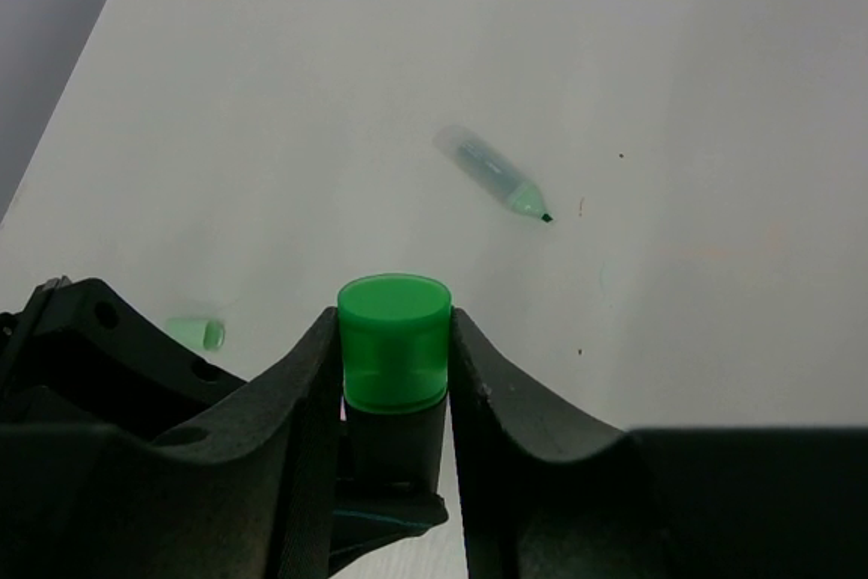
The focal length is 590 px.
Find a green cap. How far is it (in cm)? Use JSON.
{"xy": [395, 314], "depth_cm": 13.5}
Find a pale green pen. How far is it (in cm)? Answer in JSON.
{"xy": [458, 143], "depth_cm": 43.9}
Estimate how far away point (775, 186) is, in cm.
36.8
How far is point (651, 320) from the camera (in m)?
0.36
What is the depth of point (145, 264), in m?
0.49
